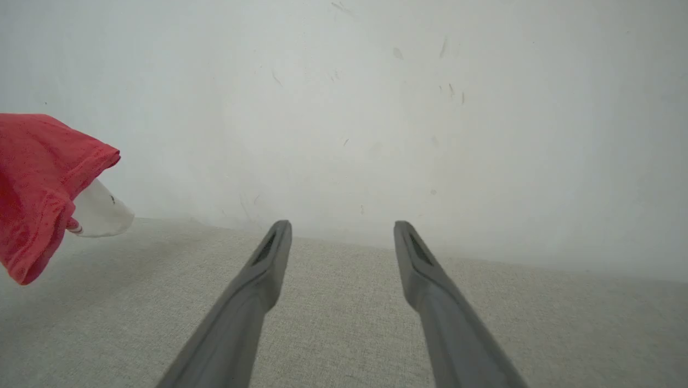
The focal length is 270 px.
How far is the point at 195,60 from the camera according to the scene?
488mm

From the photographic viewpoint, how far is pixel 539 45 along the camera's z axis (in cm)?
34.2

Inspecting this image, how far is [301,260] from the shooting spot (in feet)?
1.151

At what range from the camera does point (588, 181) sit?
0.384m

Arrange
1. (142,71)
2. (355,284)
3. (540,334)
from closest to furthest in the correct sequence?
(540,334) < (355,284) < (142,71)

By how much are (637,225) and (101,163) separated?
28.48 inches

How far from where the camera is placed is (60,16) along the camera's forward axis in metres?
0.533

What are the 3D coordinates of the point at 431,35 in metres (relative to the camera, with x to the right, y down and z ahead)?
(0.120, -0.218, 0.373)

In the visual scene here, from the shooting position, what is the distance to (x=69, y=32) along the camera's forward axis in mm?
543

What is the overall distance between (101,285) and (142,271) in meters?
0.041

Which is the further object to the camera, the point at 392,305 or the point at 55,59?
the point at 55,59

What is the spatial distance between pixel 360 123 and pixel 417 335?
0.322m

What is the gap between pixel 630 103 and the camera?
33.5cm

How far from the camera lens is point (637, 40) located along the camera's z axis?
1.014 feet

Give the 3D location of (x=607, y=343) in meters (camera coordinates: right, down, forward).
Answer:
(0.227, 0.129, 0.223)

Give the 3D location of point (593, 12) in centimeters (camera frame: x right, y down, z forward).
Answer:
(30.4, -22.1, 31.3)

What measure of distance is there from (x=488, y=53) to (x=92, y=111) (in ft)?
2.690

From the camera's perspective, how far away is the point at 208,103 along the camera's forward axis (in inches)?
20.32

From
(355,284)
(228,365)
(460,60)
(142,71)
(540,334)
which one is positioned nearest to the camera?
(228,365)

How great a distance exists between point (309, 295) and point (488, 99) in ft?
1.160

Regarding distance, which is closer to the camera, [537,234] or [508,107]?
[508,107]

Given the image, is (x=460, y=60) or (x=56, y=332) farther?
(x=460, y=60)

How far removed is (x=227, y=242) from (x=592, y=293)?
466 mm
